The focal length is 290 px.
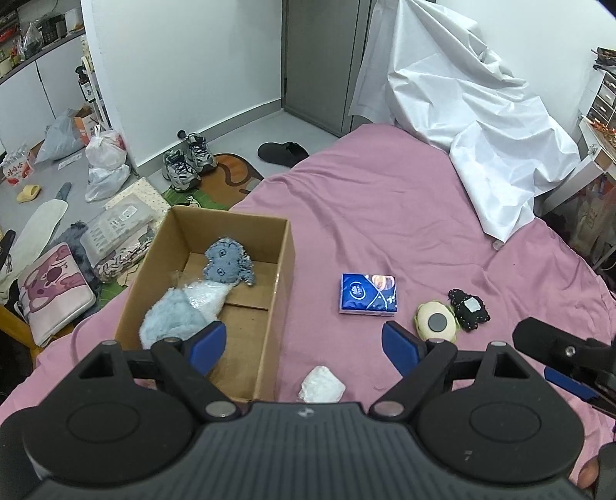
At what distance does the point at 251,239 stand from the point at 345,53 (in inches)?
45.17

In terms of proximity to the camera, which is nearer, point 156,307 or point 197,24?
point 156,307

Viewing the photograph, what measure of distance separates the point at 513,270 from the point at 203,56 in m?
1.348

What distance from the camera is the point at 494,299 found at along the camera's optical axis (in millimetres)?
350

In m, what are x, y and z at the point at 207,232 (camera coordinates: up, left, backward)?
(0.031, 0.123, -0.345)

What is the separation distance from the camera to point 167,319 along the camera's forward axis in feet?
0.812

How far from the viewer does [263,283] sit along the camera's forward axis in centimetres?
36.1

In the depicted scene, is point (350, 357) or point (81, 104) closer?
point (350, 357)

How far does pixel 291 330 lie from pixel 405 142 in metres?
0.468

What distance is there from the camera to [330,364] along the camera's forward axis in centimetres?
31.2

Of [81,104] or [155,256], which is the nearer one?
[155,256]

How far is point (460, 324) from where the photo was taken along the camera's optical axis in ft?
1.090

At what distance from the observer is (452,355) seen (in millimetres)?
83

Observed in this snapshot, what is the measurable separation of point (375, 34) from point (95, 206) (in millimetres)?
1271

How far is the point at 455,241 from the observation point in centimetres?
41.7

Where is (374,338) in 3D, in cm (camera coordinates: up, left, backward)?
(-9.8, -8.3, -32.9)

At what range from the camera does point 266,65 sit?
4.113 feet
